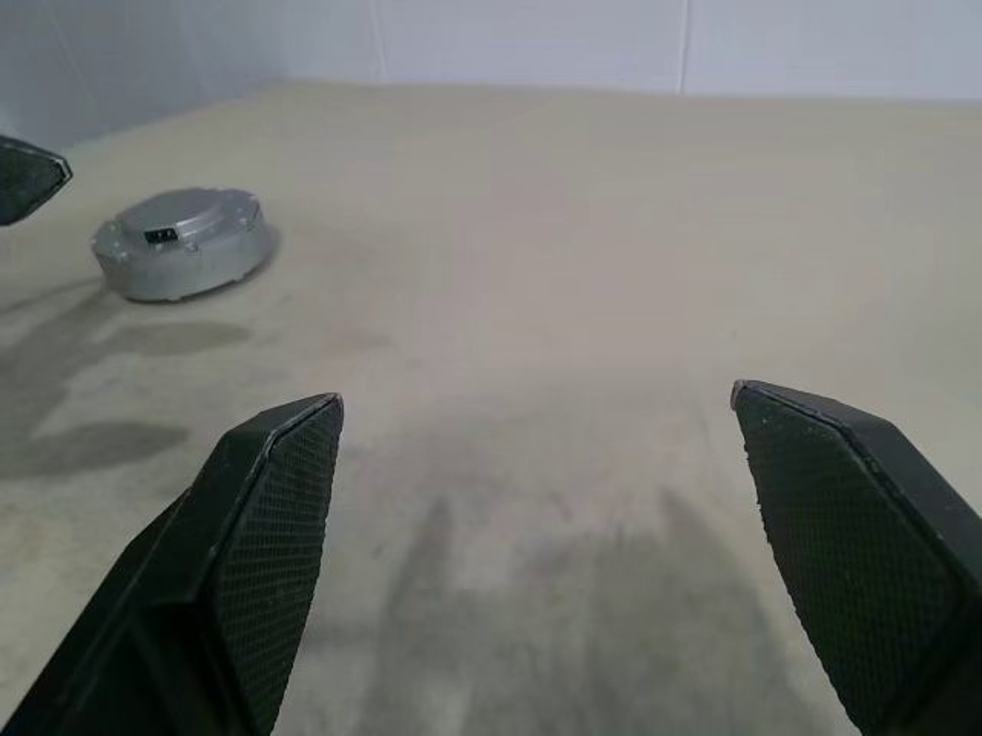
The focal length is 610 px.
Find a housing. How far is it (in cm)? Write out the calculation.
Location: (183, 253)
Edges: (101, 270), (263, 216)
Apparent size = sqrt((263 - 101)**2 + (270 - 216)**2) = 171 px
Actual size ~ 9.0 cm
Distance = focal length * actual size / apparent size = 610 * 9.0 / 171 = 32.1 cm
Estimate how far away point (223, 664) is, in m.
0.062
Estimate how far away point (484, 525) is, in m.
0.186
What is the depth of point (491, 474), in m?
0.202
